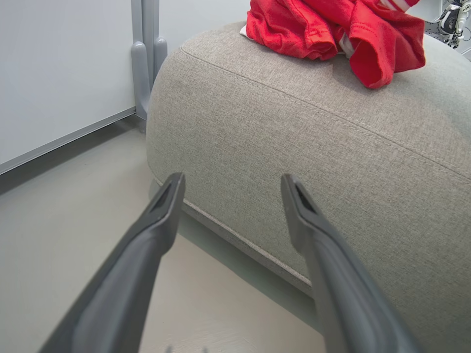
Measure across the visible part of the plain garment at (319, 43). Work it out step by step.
True size ≈ 18.1 cm
Opposite edges: (259, 43), (422, 43)
Size in the image = 422 - 259 = 163 px
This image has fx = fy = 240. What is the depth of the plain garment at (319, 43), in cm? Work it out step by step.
Distance = focal length × true size / size in the image = 240 × 18.1 / 163 = 26.7 cm
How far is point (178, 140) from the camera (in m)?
0.326
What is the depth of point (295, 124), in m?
0.250
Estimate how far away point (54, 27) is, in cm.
38.9
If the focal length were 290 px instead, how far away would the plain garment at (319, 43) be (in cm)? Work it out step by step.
Distance = focal length × true size / size in the image = 290 × 18.1 / 163 = 32.2 cm
